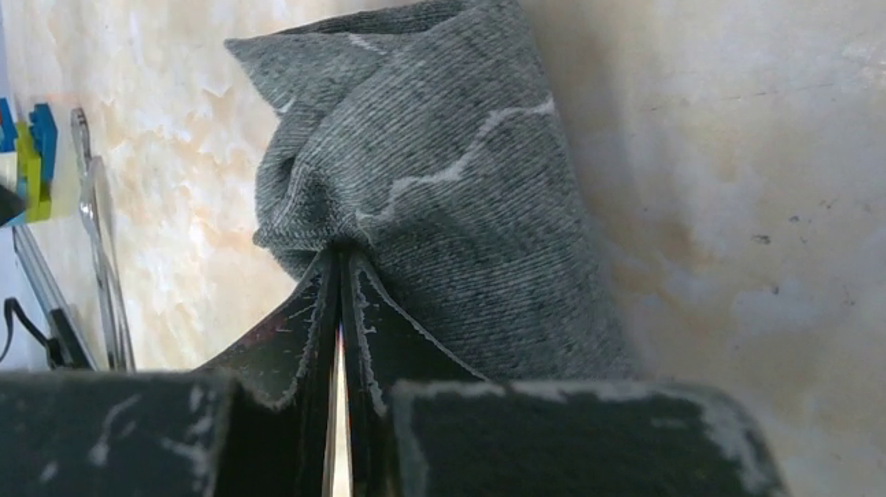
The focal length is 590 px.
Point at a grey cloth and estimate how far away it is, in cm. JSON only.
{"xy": [415, 170], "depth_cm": 11.0}
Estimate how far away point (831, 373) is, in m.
0.089
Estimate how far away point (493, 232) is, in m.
0.110
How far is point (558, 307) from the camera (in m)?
0.110
